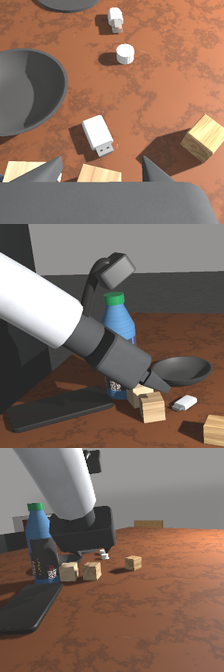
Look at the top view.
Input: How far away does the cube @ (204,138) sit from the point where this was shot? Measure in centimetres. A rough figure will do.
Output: 19
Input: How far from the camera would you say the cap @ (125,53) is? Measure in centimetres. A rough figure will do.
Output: 26
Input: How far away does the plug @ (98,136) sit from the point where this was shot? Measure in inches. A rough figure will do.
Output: 8
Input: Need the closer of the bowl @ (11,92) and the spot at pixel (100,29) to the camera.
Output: bowl @ (11,92)
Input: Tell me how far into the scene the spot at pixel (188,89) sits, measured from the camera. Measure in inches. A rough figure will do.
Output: 10
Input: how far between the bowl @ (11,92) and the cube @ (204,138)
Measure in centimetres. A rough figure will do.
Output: 19
